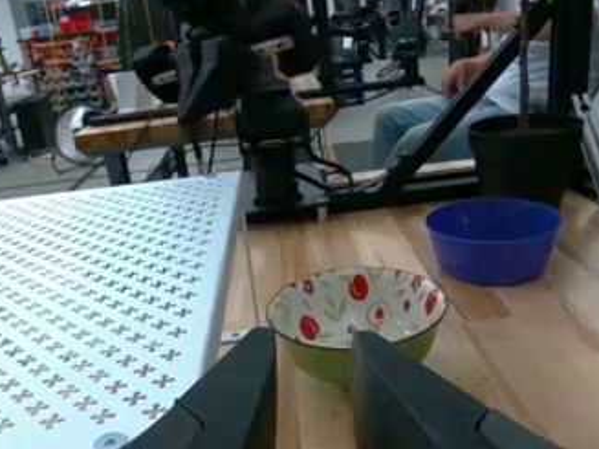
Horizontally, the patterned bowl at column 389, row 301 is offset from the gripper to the right.
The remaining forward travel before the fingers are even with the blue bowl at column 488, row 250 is 351 mm.
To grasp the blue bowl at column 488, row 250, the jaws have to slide right.
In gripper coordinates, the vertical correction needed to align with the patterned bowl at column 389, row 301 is 123 mm down.
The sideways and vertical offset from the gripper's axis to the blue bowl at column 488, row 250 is 162 mm right and 100 mm down.
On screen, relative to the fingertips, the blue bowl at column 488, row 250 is higher.
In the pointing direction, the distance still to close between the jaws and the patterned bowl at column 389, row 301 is 302 mm.
